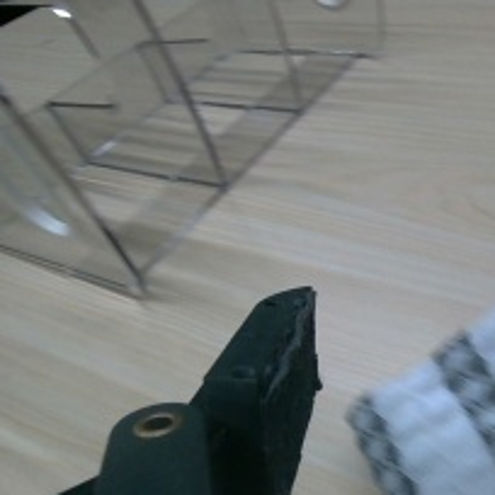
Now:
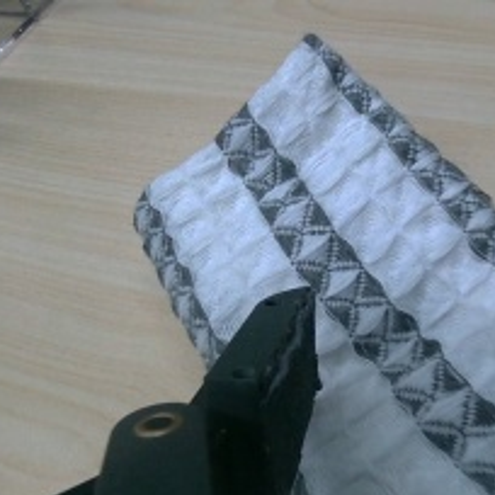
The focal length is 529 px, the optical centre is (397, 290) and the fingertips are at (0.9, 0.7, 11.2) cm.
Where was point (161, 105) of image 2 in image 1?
[343, 286]
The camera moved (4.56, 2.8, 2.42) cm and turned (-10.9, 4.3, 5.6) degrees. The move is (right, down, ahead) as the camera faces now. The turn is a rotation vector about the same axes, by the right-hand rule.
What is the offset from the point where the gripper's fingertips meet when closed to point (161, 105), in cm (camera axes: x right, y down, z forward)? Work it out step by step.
Same point in image 1: (343, 286)
Lens distortion: small
Without the rotation = (343, 286) rotated by (10.9, -4.3, -5.6) degrees = (296, 191)
Parallax in x = 296 - 161 = 135 px
Pixels from centre = 296 - 397 = -101 px
Depth = (focal length * move right - pixels from centre * move ahead) / parallax = (529 * 4.56 - (-101) * 2.42) / 135 = (2412.24 - (-244.42)) / 135 = 2656.66 / 135 = 19.7 cm
Right of the camera = (x - centre x) * depth / focal length = (161 - 397) * 19.7 / 529 = -8.8 cm
Down from the camera = (y - centre y) * depth / focal length = (105 - 290) * 19.7 / 529 = -6.9 cm
From the fingertips = (right, down, depth) - fingertips = (-8.8, -6.9, 19.7) - (0.9, 0.7, 11.2) = (-9.7, -7.6, 8.5) cm
Would the fingertips close on that exact spot? no
